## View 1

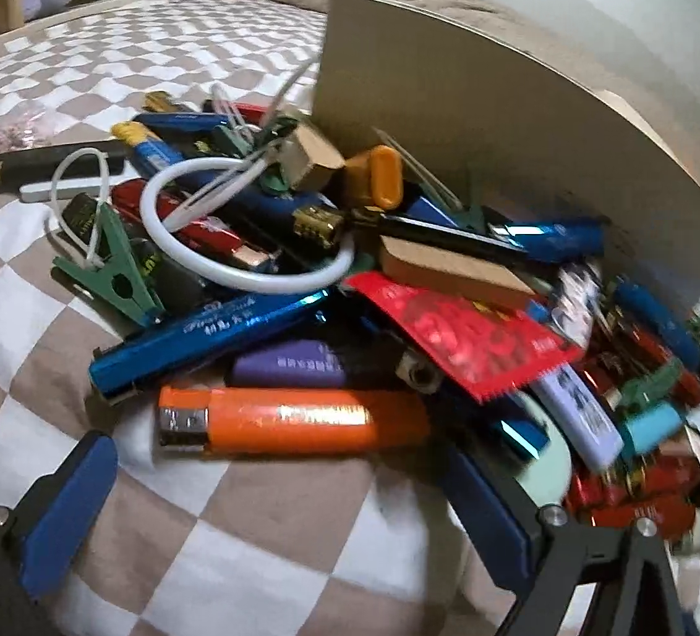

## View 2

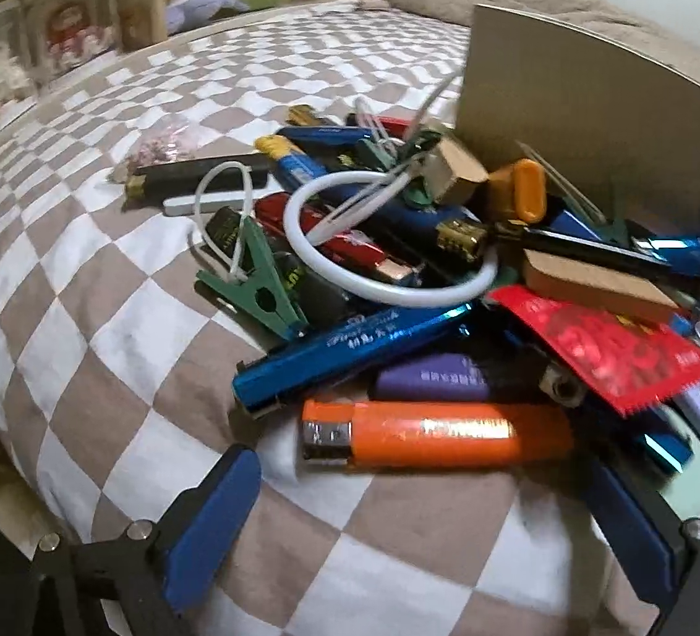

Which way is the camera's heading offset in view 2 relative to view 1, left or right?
left
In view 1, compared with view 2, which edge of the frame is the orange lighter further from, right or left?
right
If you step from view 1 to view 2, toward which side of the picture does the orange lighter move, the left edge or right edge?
right edge
